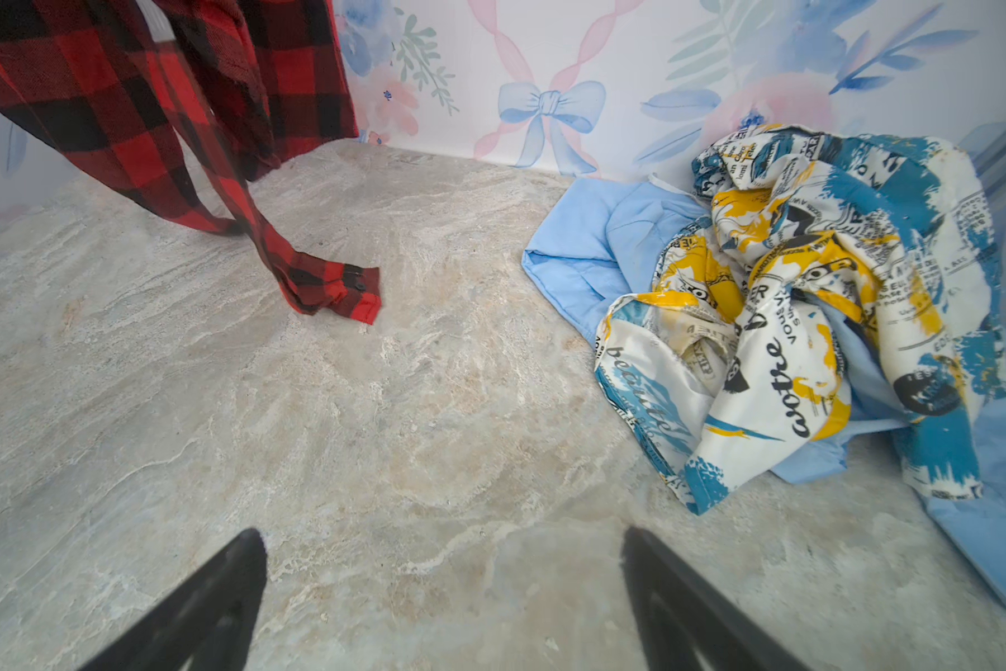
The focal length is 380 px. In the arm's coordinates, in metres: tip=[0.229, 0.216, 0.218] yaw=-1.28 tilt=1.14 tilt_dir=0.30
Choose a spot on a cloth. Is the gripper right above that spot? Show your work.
Cloth: pixel (851, 225)
Where the gripper would land: (449, 613)
Error right in the image ~ 0.309 m
Error up in the image ~ 0.217 m
Image right, in the arm's axes = (cos(yaw), sin(yaw)) = (cos(-1.28), sin(-1.28)) = (0.287, -0.958)
Image up, in the arm's axes = (-sin(yaw), cos(yaw)) = (0.958, 0.287)
Move = error right * image right + error up * image up = 0.309 * (0.287, -0.958) + 0.217 * (0.958, 0.287) = (0.297, -0.234) m
Goal = tip + move = (0.229, 0.216) + (0.297, -0.234) = (0.526, -0.018) m
Length of the move = sqrt(0.297**2 + (-0.234)**2) = 0.378 m
Lined up (within 0.02 m)? 0.378 >= 0.02, so no
